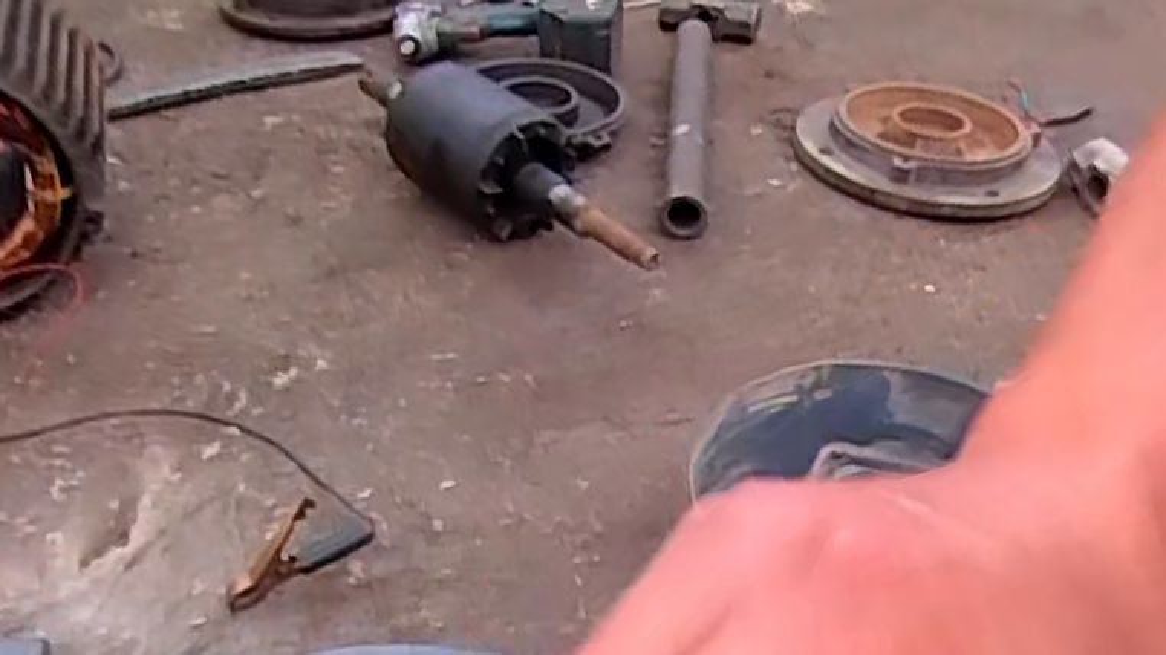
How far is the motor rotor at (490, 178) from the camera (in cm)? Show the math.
Edges: (364, 72), (657, 267)
Actual span ~ 29.7 cm
Span in the image = sqrt((657 - 364)**2 + (267 - 72)**2) = 352 px
Focal length ~ 1160 px
Depth = focal length * actual span / span in the image = 1160 * 29.7 / 352 = 97.9 cm
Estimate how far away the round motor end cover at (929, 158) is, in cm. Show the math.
Edges: (795, 123), (1062, 177)
Actual span ~ 26.2 cm
Span in the image = sqrt((1062 - 795)**2 + (177 - 123)**2) = 272 px
Depth = focal length * actual span / span in the image = 1160 * 26.2 / 272 = 111.7 cm
